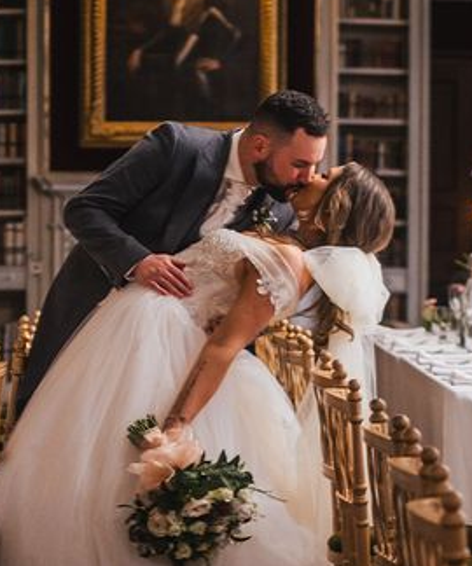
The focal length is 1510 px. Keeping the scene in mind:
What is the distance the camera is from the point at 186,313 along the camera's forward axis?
399cm

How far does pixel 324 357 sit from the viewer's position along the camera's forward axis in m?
4.25

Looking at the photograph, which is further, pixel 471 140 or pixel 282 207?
pixel 471 140

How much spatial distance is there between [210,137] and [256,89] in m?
5.71

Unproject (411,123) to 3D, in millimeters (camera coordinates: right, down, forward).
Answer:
(1160, -1056, 10033)

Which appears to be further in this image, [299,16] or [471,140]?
[471,140]

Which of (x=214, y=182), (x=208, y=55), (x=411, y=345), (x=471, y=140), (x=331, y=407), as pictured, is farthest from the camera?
(x=471, y=140)

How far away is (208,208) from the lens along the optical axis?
14.5ft

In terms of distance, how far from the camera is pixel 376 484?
128 inches

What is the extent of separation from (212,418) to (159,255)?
47 cm

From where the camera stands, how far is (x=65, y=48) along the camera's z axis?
10043 millimetres

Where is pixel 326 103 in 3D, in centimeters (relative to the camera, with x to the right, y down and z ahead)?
(59, -118, 997)

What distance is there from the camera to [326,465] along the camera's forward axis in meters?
3.90

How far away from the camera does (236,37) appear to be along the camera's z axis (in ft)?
33.0

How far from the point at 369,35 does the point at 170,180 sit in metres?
5.98

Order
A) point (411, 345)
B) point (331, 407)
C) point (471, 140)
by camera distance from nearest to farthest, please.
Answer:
1. point (331, 407)
2. point (411, 345)
3. point (471, 140)

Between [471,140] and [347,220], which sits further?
[471,140]

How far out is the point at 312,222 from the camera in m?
4.69

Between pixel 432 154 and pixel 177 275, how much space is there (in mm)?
8598

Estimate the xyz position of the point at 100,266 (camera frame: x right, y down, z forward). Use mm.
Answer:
(-395, -48, 4403)

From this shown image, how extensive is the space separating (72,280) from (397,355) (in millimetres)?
1857

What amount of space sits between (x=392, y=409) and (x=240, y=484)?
2.76 m

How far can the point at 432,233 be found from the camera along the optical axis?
12301 mm
